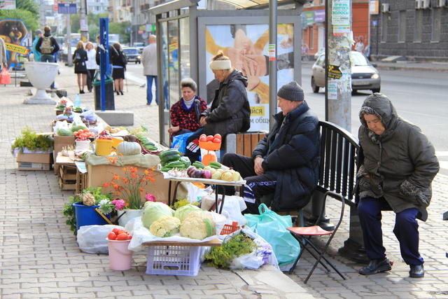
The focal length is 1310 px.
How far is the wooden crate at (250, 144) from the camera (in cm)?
1522.9
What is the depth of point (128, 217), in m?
11.52
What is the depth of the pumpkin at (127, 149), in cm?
1268.2
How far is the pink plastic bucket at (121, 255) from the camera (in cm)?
960.9
